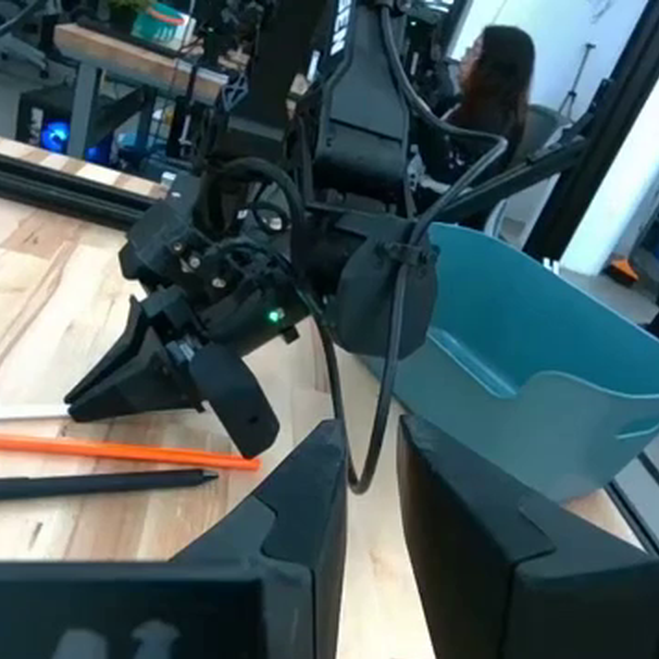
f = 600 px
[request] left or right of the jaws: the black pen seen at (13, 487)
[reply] left
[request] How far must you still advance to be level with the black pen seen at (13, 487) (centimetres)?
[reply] 16.5
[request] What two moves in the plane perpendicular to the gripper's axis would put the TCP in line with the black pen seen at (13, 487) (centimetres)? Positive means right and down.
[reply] (-16.5, 12.1)
